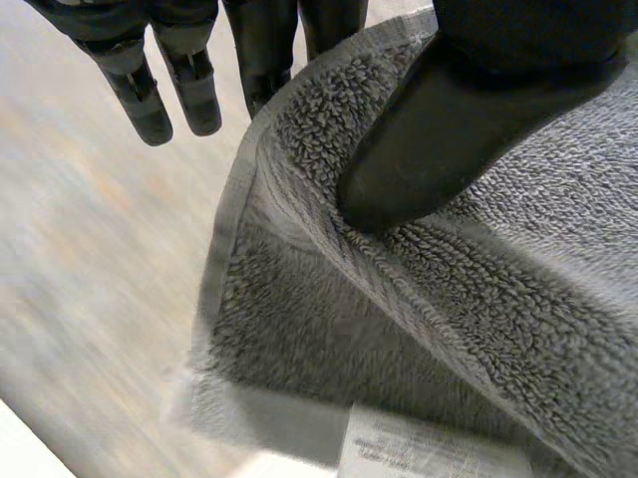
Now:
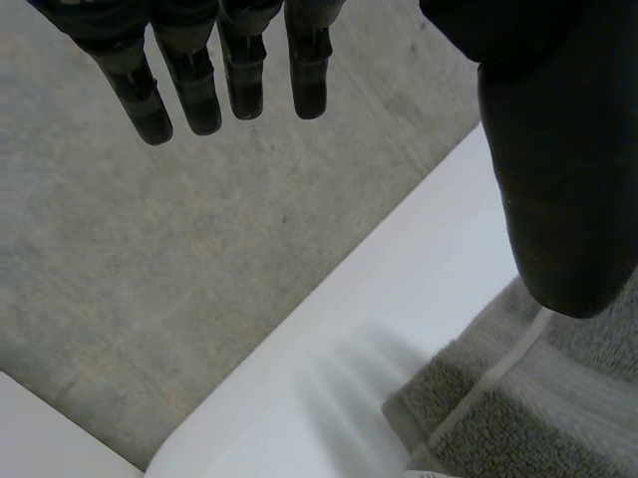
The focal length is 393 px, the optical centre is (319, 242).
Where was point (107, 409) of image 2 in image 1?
out of view
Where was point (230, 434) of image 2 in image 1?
out of view
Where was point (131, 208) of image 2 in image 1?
[177, 318]
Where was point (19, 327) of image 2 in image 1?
[72, 412]
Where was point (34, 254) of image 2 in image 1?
[94, 351]
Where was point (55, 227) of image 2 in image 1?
[114, 330]
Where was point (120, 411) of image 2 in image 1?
out of view
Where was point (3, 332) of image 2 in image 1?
[59, 415]
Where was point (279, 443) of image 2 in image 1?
out of view
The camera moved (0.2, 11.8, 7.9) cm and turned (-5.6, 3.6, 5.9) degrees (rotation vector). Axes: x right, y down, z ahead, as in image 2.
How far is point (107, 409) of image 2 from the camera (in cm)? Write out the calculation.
In image 1: out of view, so can't triangulate
Estimated depth: about 48.9 cm
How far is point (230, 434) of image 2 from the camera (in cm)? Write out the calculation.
In image 1: out of view, so can't triangulate
Estimated depth: about 40.5 cm
